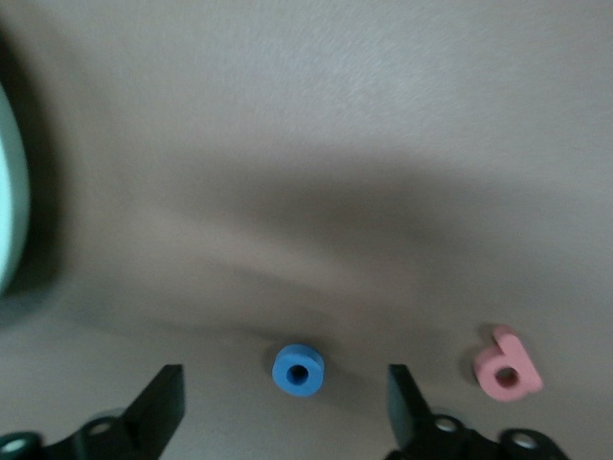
Can you tell if the spot at (x=461, y=335) is closer to the camera than the spot at (x=214, y=30)? Nope.
Can you tell if the spot at (x=52, y=342) is closer to the camera than the spot at (x=519, y=368)? Nope.
What's the distance from my viewpoint to the spot at (x=124, y=234)? 17.7 cm.
Please tell me the depth of the spot at (x=239, y=127) as seen from the camera. 15.8 cm.
Depth reading at the spot at (x=170, y=227)? 17.4 cm.
how far apart the spot at (x=170, y=227) and the spot at (x=52, y=342) 10.0 cm.
